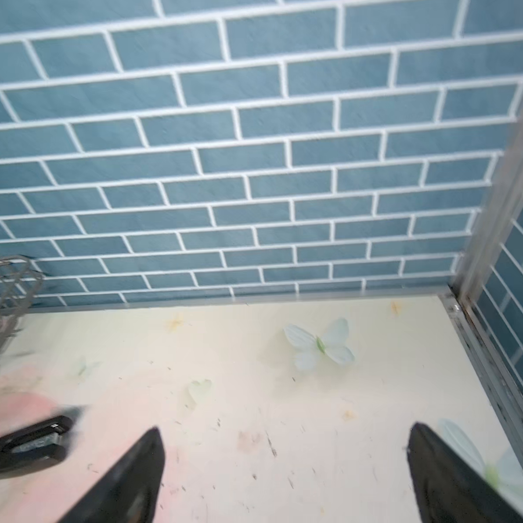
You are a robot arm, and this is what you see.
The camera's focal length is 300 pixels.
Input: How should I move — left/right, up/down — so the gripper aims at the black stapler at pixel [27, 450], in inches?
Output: 12.1 inches to the left / 10.1 inches down
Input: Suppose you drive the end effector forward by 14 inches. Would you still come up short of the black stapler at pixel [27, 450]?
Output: no
